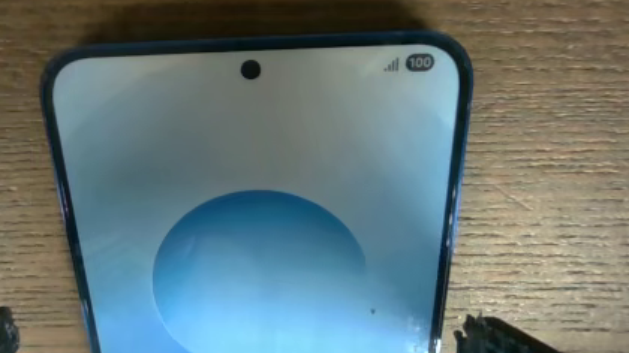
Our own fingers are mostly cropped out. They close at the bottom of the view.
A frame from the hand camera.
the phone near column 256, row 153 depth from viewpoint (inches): 4
